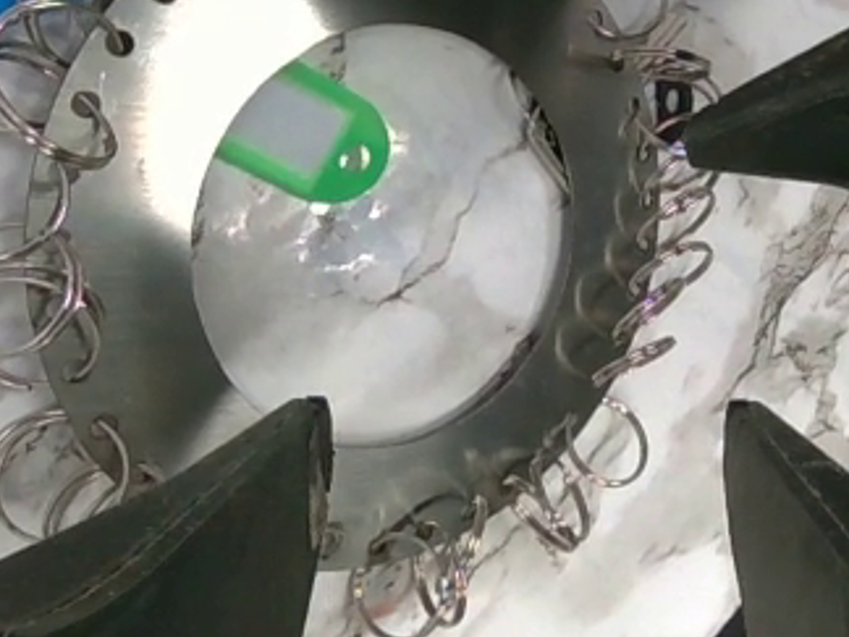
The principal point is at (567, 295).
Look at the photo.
Q: Work out the vector from the gripper's fingertips to the green tag, giving x, y, z in centimeters along the camera axes x right, y down, z forward.
A: (-4.4, -4.9, 4.8)
